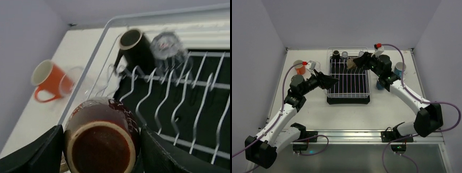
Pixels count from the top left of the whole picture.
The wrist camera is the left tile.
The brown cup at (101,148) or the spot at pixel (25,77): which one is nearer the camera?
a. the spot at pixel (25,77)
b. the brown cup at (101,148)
b
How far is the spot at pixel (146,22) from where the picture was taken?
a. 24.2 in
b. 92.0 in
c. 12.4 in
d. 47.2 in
a
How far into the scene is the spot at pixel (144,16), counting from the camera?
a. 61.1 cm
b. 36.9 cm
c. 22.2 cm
a
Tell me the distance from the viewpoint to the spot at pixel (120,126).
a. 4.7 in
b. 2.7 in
a
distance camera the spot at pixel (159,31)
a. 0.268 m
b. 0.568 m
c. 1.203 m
b
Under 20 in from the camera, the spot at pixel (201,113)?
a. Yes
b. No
a
